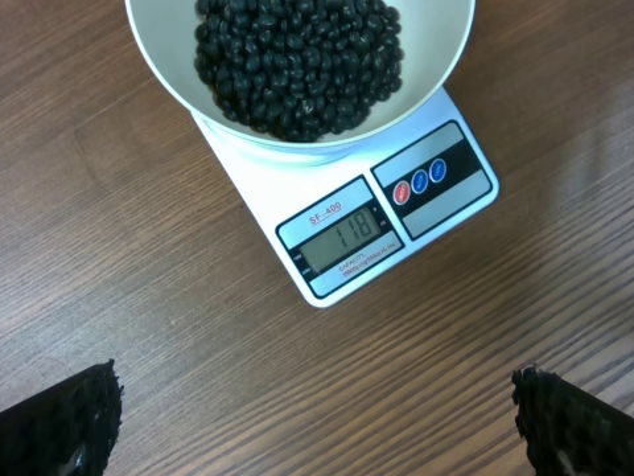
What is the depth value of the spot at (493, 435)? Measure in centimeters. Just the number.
29.0
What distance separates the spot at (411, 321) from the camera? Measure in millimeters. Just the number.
294
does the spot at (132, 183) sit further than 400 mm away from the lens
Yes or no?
no
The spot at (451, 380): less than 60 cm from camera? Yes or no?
yes
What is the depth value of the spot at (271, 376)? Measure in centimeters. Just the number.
28.9
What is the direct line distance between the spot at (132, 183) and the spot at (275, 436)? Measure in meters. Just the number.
0.197
